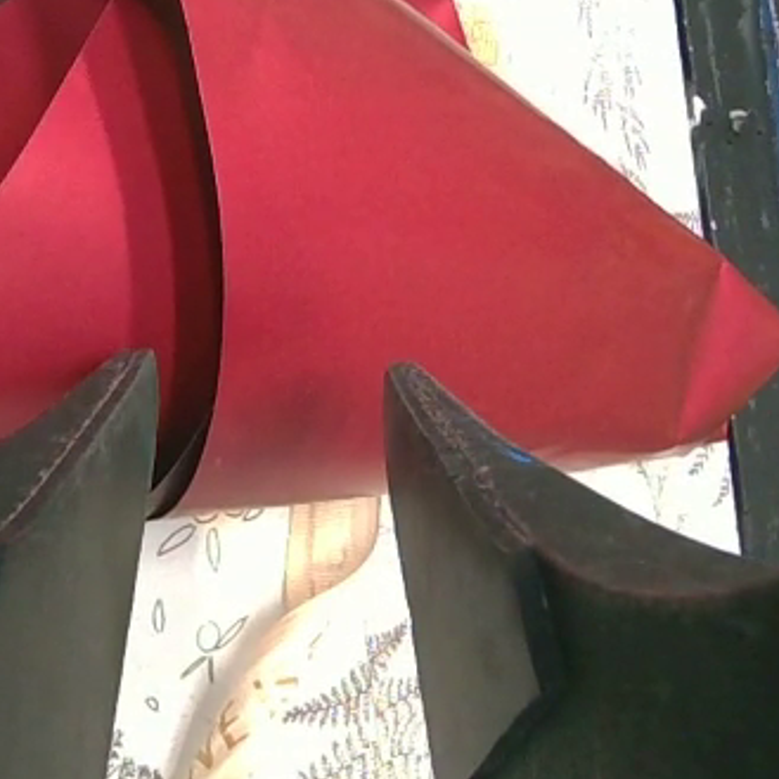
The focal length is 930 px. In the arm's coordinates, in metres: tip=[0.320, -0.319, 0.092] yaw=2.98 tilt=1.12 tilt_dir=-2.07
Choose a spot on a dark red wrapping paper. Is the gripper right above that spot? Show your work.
Dark red wrapping paper: pixel (233, 157)
Going straight down, the gripper lands at: (266, 379)
Gap right in the image ≈ -0.013 m
Gap up in the image ≈ 0.032 m
Image right, in the arm's axes = (cos(yaw), sin(yaw)) = (cos(2.98), sin(2.98)) = (-0.987, 0.161)
Image up, in the arm's axes = (-sin(yaw), cos(yaw)) = (-0.161, -0.987)
Move = gap right × image right + gap up × image up = -0.013 × (-0.987, 0.161) + 0.032 × (-0.161, -0.987) = (0.008, -0.034) m
Goal = tip + move = (0.320, -0.319) + (0.008, -0.034) = (0.328, -0.353) m
Length of the move = √(0.008² + (-0.034)²) = 0.035 m
Lined up (within 0.02 m)? 0.035 ≥ 0.02, so no
